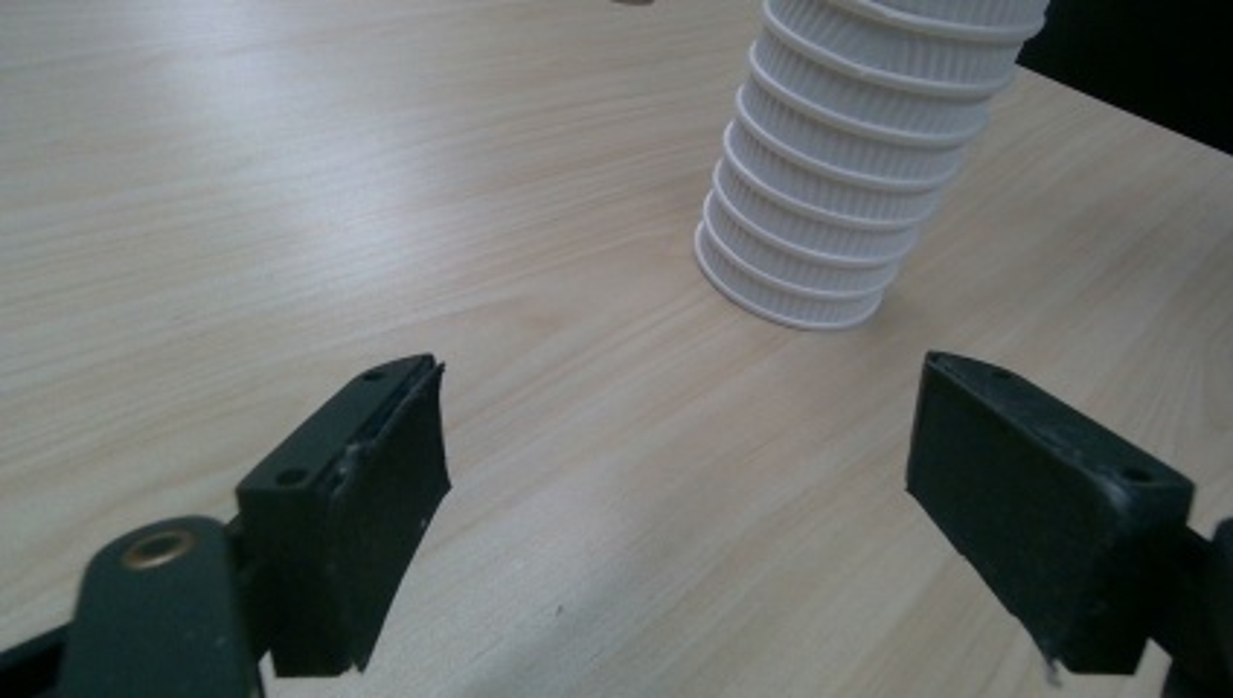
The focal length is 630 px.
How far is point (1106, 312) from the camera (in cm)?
27.4
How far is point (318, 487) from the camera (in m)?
0.06
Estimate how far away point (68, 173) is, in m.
0.23
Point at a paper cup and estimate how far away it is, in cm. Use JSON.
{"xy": [900, 117], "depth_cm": 17.6}
